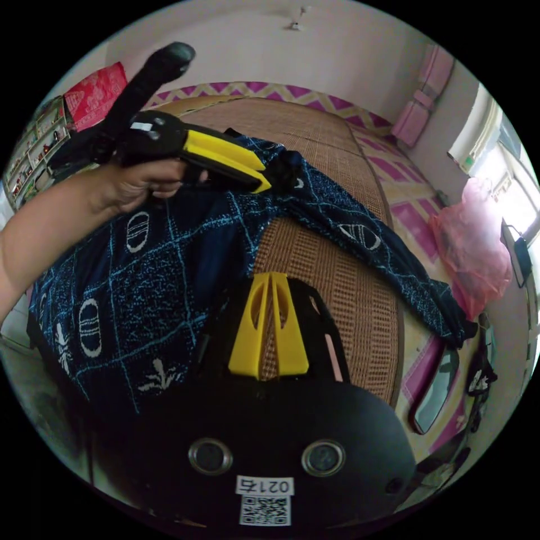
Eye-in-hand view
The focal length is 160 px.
Q: camera to the spot at pixel (160, 285) distance pls
Measure in m.
A: Approx. 0.207 metres.
Q: how far away is the spot at pixel (350, 174) from the camera in this shot
Measure in m.
A: Approx. 0.383 metres.
Q: Tell me the distance from the viewpoint to the spot at pixel (387, 363). Measure in m.
A: Approx. 0.194 metres.
Q: which is deeper the spot at pixel (394, 316) or the spot at pixel (131, 307)
A: The spot at pixel (394, 316).
Q: How far does the spot at pixel (382, 286) sit from the spot at pixel (193, 259), in m?
A: Approx. 0.328 metres.
Q: Give me the range from the camera to the spot at pixel (382, 286). Measure in m.
A: Approx. 0.249 metres.
Q: What distance is the spot at pixel (193, 259) from the camera at, in m?
A: Approx. 0.227 metres.
Q: How far from the spot at pixel (387, 363) is the spot at pixel (350, 174), in m?
A: Approx. 0.484 metres.
